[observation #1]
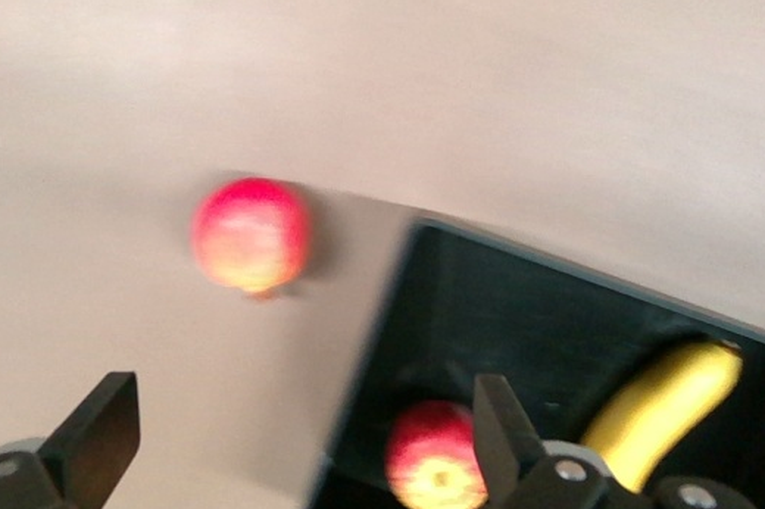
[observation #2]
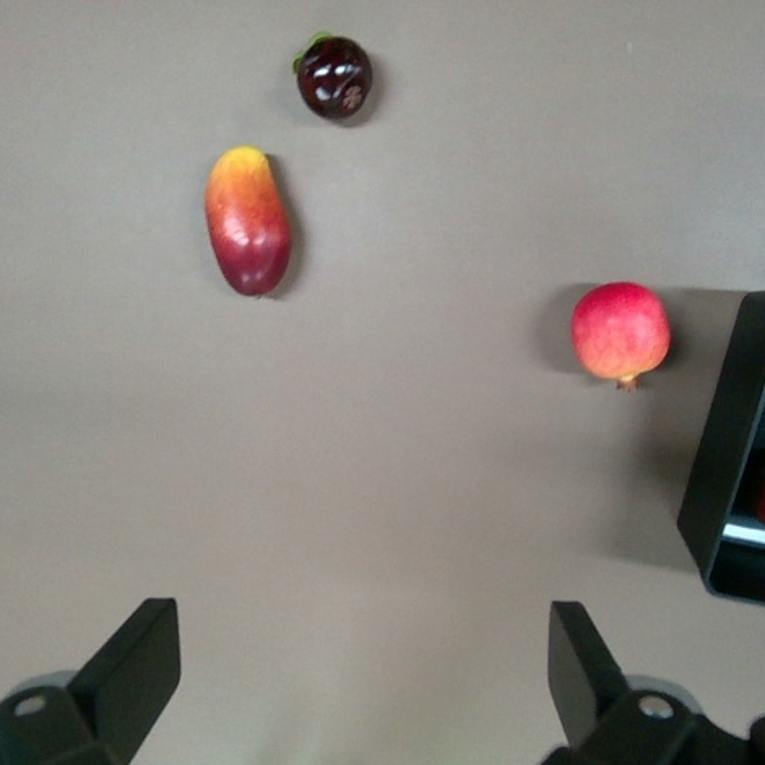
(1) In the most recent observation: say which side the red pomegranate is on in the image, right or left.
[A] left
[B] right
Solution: [B] right
